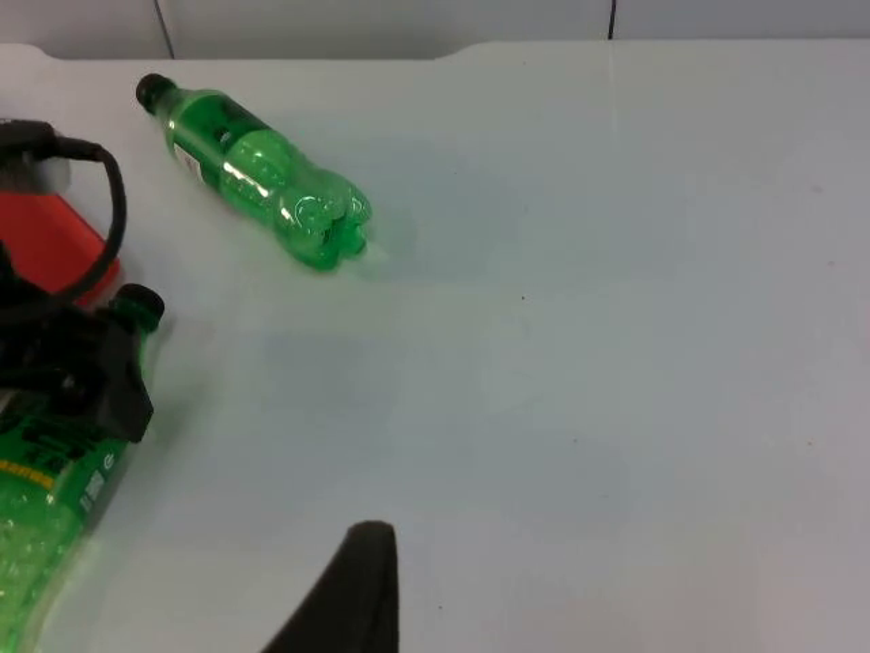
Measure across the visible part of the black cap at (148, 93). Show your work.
Physical size ≈ 2.7 cm
Edges: (140, 104), (162, 76)
Size in pixels = √((162 − 140)² + (104 − 76)²) = 36 px
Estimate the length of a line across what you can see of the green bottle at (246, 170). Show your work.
Physical size ≈ 5.7 cm
Edges: (225, 199), (276, 132)
Size in pixels = √((276 − 225)² + (199 − 132)²) = 84 px
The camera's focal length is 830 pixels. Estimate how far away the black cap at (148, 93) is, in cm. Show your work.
Depth = focal length × physical size ÷ size in pixels = 830 × 2.7 ÷ 36 = 62.2 cm
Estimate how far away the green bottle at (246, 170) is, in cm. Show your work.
Depth = focal length × physical size ÷ size in pixels = 830 × 5.7 ÷ 84 = 56.3 cm
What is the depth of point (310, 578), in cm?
41.6
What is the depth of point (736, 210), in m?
0.575
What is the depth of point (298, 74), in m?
0.711
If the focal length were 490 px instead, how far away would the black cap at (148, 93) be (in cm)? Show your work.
Depth = focal length × physical size ÷ size in pixels = 490 × 2.7 ÷ 36 = 36.8 cm
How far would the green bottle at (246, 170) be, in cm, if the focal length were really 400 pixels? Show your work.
Depth = focal length × physical size ÷ size in pixels = 400 × 5.7 ÷ 84 = 27.1 cm
